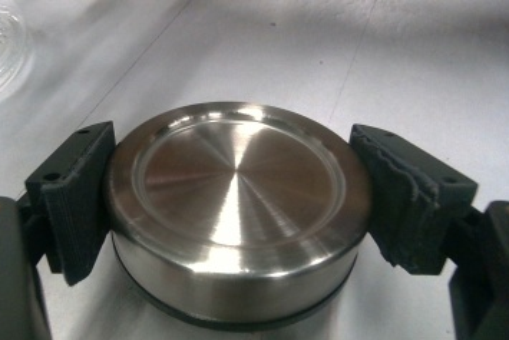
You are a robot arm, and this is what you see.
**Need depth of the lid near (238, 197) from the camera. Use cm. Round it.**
8 cm

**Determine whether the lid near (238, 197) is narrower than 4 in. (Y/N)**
Y

